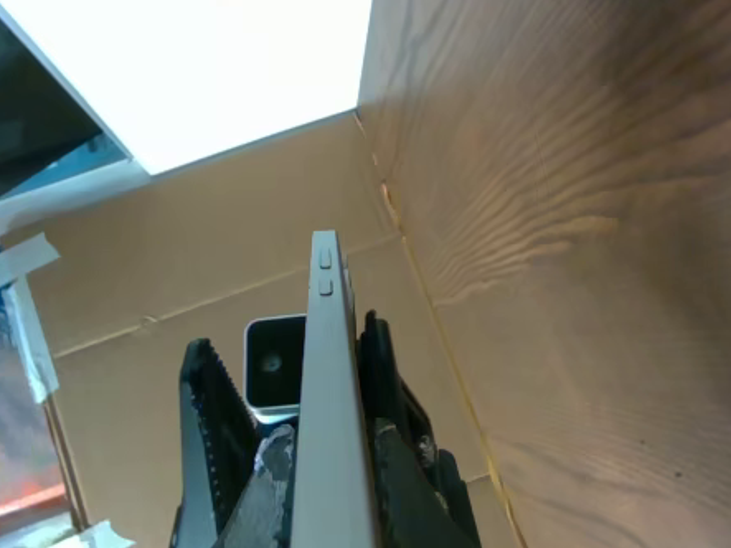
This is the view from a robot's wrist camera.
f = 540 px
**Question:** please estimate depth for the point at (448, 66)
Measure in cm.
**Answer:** 46.7 cm

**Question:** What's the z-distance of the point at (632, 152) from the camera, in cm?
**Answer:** 29.1 cm

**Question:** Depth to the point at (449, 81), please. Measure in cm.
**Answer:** 47.4 cm

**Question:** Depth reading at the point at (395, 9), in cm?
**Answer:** 52.7 cm

